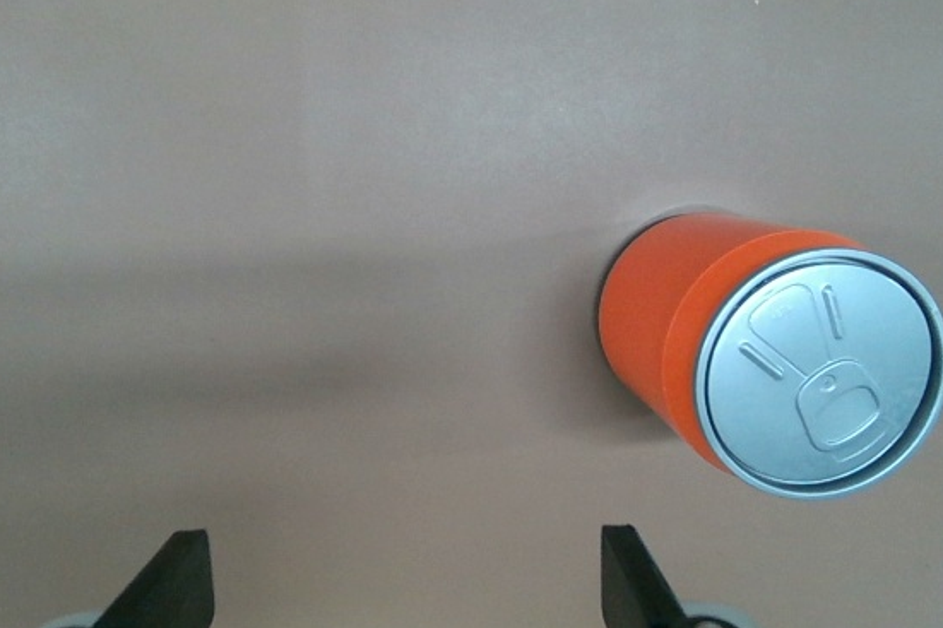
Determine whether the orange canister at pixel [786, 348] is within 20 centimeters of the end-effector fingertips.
No
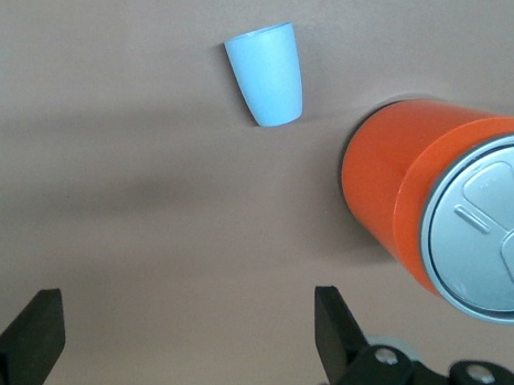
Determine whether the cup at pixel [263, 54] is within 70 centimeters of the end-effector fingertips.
Yes
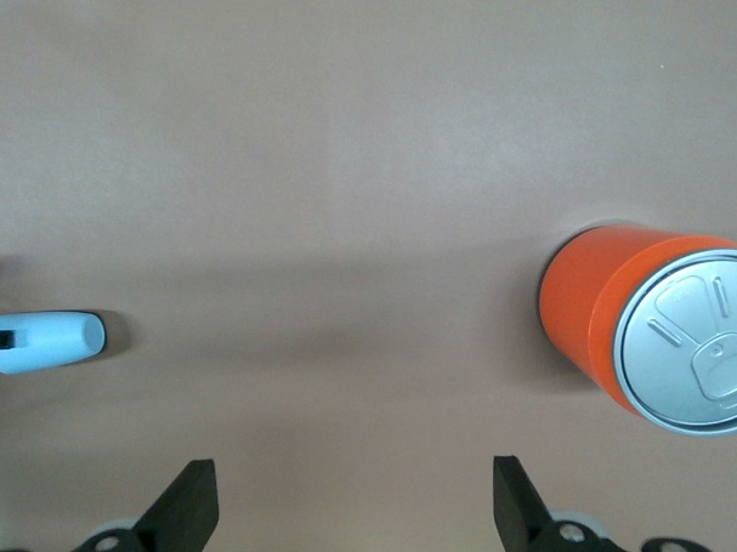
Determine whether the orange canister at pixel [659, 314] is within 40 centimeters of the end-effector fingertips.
Yes
